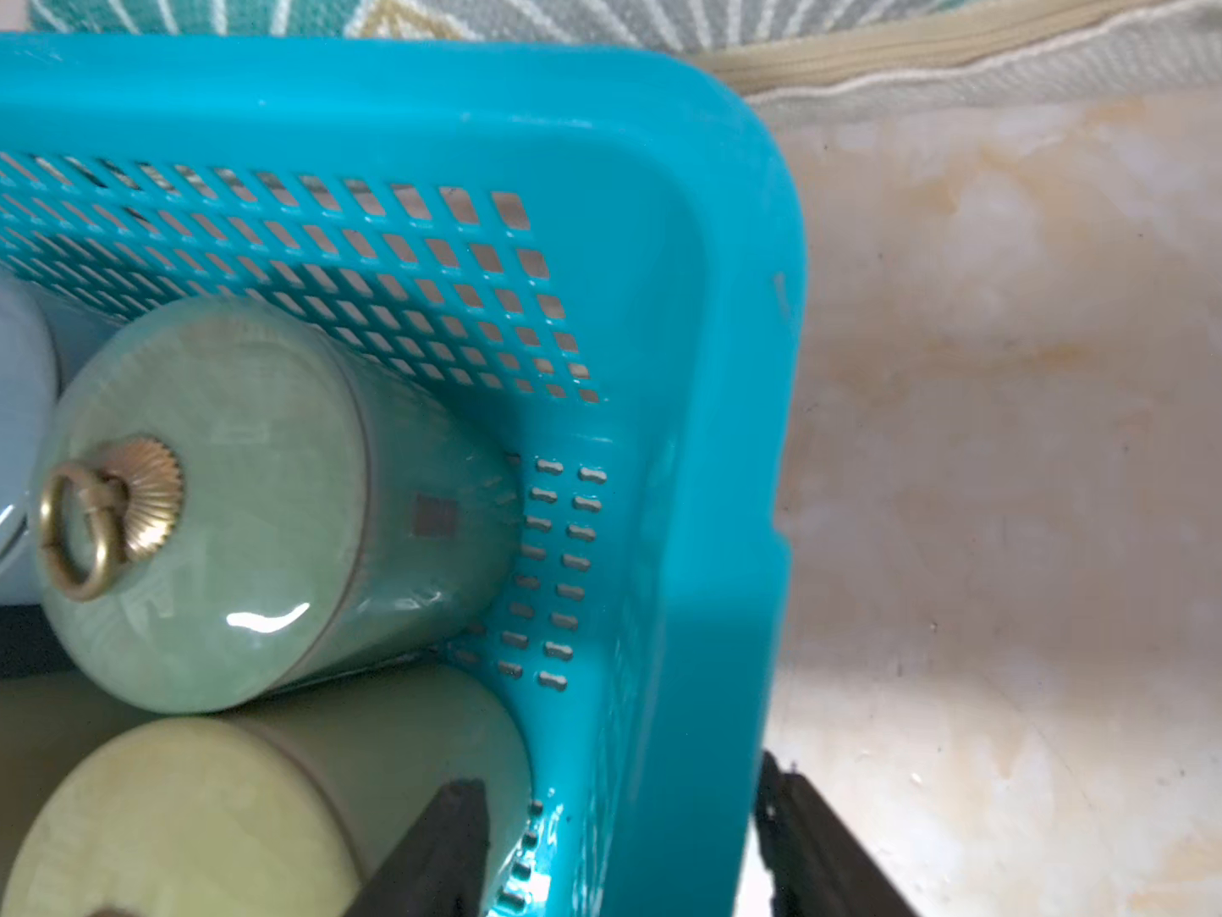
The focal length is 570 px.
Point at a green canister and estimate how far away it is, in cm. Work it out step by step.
Pixel: (276, 523)
Edge pixels: (206, 298), (318, 671)
Size in pixels = √((318 − 206)² + (671 − 298)²) = 389 px
True size ≈ 7.5 cm
Depth = focal length × true size / size in pixels = 570 × 7.5 / 389 = 11.0 cm
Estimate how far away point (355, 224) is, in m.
0.12
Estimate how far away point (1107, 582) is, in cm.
15.6
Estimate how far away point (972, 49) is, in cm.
17.1
